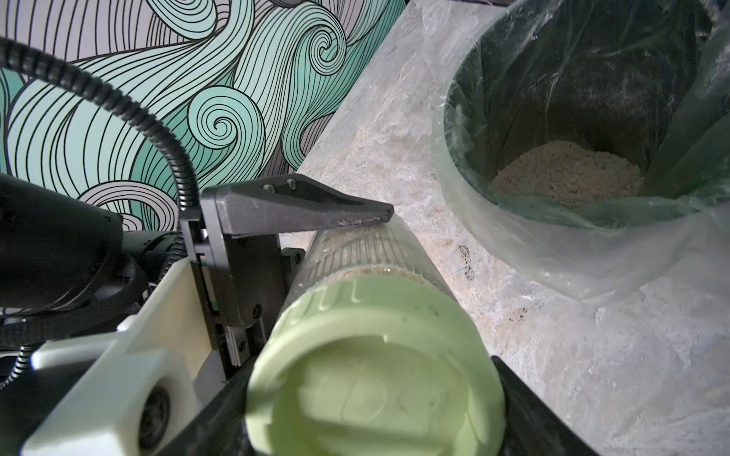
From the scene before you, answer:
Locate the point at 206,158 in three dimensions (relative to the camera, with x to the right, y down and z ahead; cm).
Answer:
(-37.4, -14.1, 57.7)

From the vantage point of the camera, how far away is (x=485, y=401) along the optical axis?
7.4cm

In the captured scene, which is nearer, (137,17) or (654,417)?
(654,417)

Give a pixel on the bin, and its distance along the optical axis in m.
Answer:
(554,78), 0.275 m

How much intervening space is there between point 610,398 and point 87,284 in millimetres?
497

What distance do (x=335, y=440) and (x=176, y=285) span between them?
9.0cm

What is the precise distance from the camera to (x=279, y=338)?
0.073 meters

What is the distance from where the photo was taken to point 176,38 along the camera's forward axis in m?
0.458

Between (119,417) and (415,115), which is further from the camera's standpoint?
(415,115)

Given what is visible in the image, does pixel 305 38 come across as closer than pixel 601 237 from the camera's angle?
No

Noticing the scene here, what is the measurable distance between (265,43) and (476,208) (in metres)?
0.588

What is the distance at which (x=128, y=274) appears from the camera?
0.494 ft

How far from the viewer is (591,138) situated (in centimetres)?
33.4

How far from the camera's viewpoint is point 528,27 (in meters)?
0.227

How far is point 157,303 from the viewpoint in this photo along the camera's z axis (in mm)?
100

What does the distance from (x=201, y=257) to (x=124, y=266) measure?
2.67 inches

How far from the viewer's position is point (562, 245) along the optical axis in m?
0.156

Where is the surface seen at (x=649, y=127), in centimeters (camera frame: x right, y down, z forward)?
(28.9, -9.5, 26.6)
